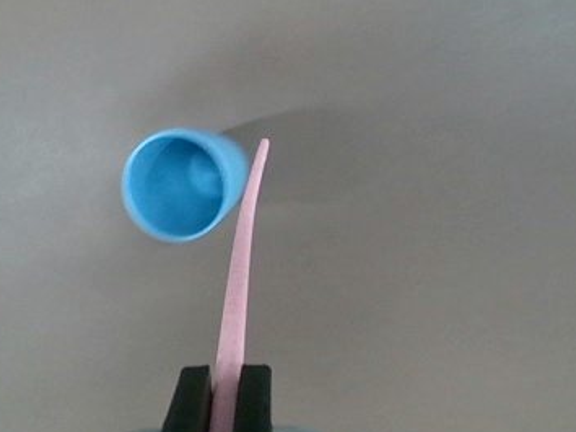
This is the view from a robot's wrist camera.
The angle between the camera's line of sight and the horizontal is 75 degrees.
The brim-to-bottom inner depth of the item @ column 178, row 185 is 0.10 m.
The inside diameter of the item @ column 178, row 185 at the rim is 0.07 m.
